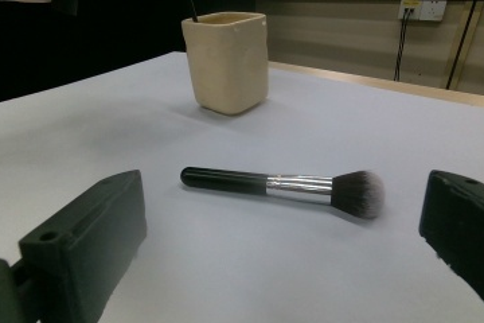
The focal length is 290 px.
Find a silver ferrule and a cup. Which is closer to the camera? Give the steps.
Silver ferrule: at (289, 186), depth ≈ 22.9 cm
Cup: at (226, 37), depth ≈ 31.3 cm
Comparison: 22.9 < 31.3
Answer: silver ferrule
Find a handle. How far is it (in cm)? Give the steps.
Pixel: (219, 179)
Edges: (222, 191), (224, 169)
Size in the image = √((224 - 222)² + (191 - 169)²) = 22 px
Real size ≈ 1.8 cm
Distance = focal length · real size / size in the image = 290 · 1.8 / 22 = 23.7 cm
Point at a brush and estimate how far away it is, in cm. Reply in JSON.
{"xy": [350, 191], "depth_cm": 21.0}
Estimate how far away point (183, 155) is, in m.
0.302
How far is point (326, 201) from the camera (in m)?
0.223
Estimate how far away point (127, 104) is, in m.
0.428
